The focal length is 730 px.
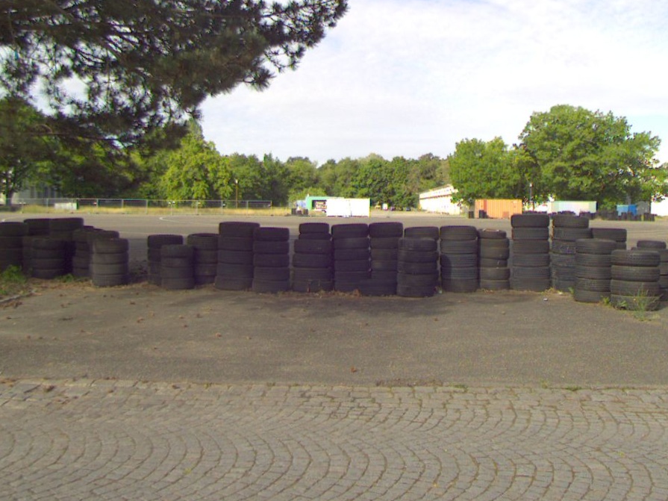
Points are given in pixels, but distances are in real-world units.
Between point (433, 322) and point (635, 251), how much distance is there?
3600 millimetres

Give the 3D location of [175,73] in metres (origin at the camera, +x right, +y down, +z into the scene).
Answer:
(-1.80, -1.93, 8.30)

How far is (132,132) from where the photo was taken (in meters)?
15.3

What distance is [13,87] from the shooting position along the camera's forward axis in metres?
9.78

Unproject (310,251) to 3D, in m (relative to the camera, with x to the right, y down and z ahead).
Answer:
(-0.41, 0.01, 12.81)

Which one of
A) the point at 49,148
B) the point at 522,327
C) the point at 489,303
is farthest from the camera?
the point at 49,148

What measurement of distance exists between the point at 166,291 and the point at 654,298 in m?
7.24

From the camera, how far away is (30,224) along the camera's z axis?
16.0 metres

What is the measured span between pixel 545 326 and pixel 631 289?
202 centimetres

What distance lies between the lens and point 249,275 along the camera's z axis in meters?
13.0

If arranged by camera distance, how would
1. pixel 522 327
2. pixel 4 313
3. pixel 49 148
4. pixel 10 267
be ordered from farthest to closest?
pixel 49 148 > pixel 10 267 > pixel 4 313 > pixel 522 327

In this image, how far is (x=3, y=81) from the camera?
9804 mm

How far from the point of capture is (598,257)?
446 inches

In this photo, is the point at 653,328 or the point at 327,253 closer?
the point at 653,328

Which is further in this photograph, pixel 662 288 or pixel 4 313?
pixel 662 288

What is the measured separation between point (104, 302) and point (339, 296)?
3.24 m

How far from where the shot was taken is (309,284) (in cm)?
1256

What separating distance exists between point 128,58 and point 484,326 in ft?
18.1

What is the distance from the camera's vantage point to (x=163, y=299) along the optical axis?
405 inches

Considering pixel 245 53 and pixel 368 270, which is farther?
pixel 368 270

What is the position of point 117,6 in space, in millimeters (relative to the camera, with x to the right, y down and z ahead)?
(-2927, -3173, 9835)

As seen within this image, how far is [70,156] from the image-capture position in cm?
1551

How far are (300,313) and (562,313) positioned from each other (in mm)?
3298
